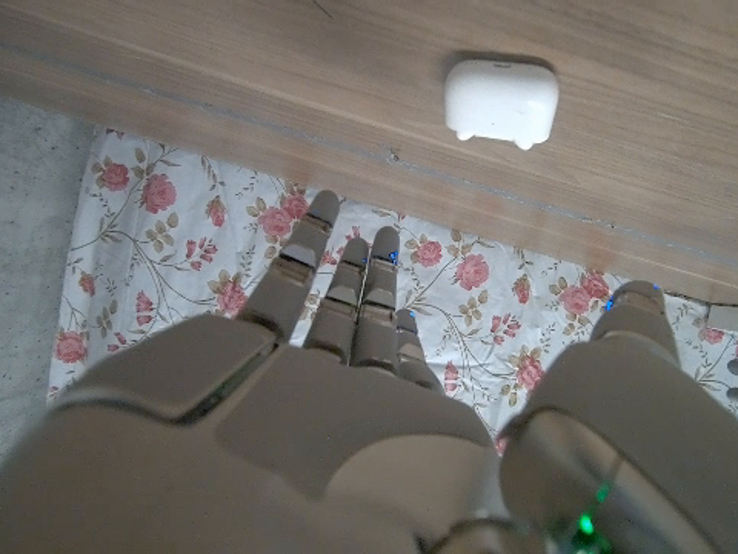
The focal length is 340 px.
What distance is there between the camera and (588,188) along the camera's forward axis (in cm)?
28.3

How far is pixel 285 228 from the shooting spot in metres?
0.670

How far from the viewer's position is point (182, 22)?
23.9cm

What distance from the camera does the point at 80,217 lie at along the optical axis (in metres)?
0.707

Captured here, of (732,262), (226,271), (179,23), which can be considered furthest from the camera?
(226,271)

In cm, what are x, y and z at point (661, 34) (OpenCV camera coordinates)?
(11.8, -9.0, 12.7)

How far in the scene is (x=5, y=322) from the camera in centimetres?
73.2

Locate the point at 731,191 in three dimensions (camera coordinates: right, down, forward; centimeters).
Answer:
(25.7, -5.6, 21.4)

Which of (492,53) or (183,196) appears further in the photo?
(183,196)

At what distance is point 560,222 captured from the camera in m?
0.394

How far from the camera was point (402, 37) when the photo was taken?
18.2 cm

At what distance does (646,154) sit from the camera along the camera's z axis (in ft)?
0.678

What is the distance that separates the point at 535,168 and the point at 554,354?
45.7 cm

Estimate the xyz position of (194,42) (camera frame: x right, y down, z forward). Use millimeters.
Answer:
(-119, -150, 260)

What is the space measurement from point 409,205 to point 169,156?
0.440 m

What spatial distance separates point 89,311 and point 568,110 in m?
0.836

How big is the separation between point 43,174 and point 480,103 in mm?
873

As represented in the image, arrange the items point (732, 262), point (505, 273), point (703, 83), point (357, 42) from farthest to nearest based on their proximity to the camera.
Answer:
point (505, 273), point (732, 262), point (357, 42), point (703, 83)

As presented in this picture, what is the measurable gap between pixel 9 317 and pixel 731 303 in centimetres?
135.6

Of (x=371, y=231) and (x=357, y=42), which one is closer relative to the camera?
(x=357, y=42)

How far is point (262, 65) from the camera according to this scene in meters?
0.261

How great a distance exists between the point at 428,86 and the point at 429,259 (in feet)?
1.437
